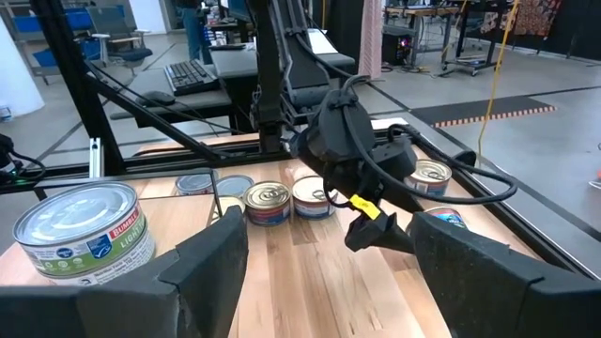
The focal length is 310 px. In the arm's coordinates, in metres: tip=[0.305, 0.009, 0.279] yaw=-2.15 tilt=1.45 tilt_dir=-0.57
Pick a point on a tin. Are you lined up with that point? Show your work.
Tin: at (80, 230)
Spot straight below the gripper: below the picture
Offset right in the picture ≈ -0.186 m
Offset up in the picture ≈ 0.092 m
Picture right, in the arm's axes = (cos(yaw), sin(yaw)) = (cos(-2.15), sin(-2.15)) = (-0.547, -0.837)
Picture up, in the arm's axes = (-sin(yaw), cos(yaw)) = (0.837, -0.547)
Move = offset right × picture right + offset up × picture up = -0.186 × (-0.547, -0.837) + 0.092 × (0.837, -0.547) = (0.179, 0.105) m
Goal = tip + move = (0.305, 0.009) + (0.179, 0.105) = (0.484, 0.114) m
Length of the move = √(0.179² + 0.105²) = 0.208 m
Lined up (within 0.02 m)? 0.208 ≥ 0.02, so no
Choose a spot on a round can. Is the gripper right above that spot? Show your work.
Round can: at (266, 198)
Spot straight below the gripper: below the picture
Offset right in the picture ≈ -0.094 m
Offset up in the picture ≈ 0.366 m
Picture right, in the arm's axes = (cos(yaw), sin(yaw)) = (cos(-2.15), sin(-2.15)) = (-0.547, -0.837)
Picture up, in the arm's axes = (-sin(yaw), cos(yaw)) = (0.837, -0.547)
Move = offset right × picture right + offset up × picture up = -0.094 × (-0.547, -0.837) + 0.366 × (0.837, -0.547) = (0.358, -0.122) m
Goal = tip + move = (0.305, 0.009) + (0.358, -0.122) = (0.663, -0.113) m
Length of the move = √(0.358² + (-0.122)²) = 0.378 m
Lined up (within 0.02 m)? 0.378 ≥ 0.02, so no
